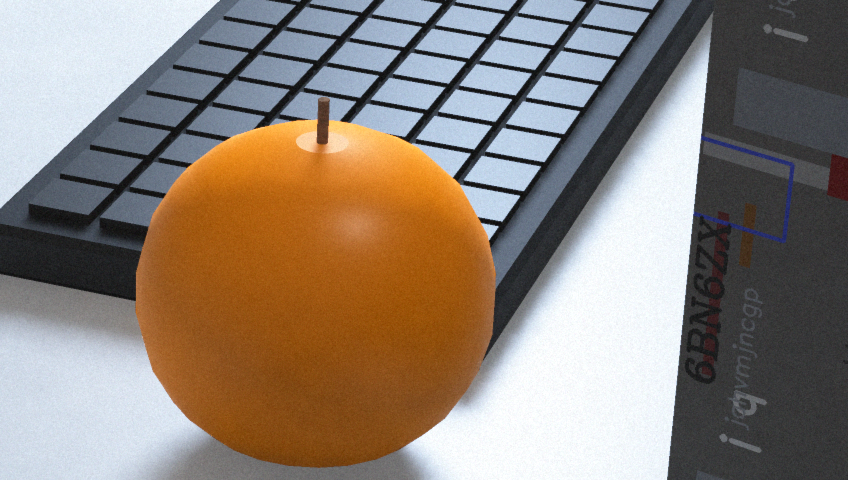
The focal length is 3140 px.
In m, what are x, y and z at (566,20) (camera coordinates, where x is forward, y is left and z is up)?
(0.899, -0.041, 0.063)

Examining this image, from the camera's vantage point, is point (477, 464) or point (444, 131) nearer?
point (477, 464)

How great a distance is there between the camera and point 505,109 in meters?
0.842

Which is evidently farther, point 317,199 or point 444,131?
point 444,131

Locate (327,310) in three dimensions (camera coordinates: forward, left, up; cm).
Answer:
(65.8, 2.0, -1.5)

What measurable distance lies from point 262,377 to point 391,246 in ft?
0.127

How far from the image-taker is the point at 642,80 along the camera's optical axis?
87.3cm

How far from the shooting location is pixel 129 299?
76.8 cm

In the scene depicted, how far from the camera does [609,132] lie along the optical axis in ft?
2.760

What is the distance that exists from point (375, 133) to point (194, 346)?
64 millimetres

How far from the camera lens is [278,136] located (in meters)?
0.685

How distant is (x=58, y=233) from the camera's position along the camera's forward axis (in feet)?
2.520

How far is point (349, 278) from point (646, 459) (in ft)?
0.311

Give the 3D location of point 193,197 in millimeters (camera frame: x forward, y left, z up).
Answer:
(676, 50, 9)

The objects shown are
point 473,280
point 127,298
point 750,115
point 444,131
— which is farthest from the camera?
point 444,131

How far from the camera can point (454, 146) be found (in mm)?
819

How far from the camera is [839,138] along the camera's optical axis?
24.48 inches

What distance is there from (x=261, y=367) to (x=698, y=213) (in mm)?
98

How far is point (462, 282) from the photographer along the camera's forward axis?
67.4 cm

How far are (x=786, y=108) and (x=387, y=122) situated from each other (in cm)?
22.0

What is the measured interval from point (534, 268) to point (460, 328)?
0.357 ft

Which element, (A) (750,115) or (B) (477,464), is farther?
(B) (477,464)

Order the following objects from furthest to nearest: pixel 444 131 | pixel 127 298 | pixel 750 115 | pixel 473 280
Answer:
pixel 444 131 → pixel 127 298 → pixel 473 280 → pixel 750 115
